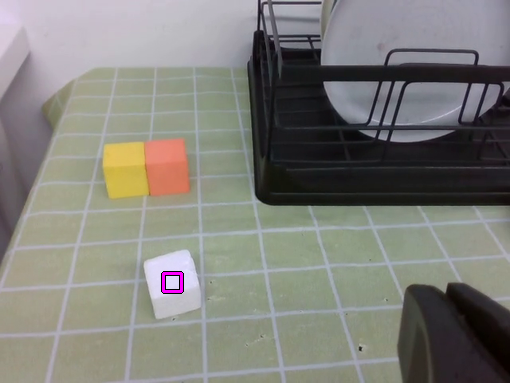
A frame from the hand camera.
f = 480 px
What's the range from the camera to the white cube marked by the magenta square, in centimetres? around 34 cm
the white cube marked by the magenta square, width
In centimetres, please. around 4 cm
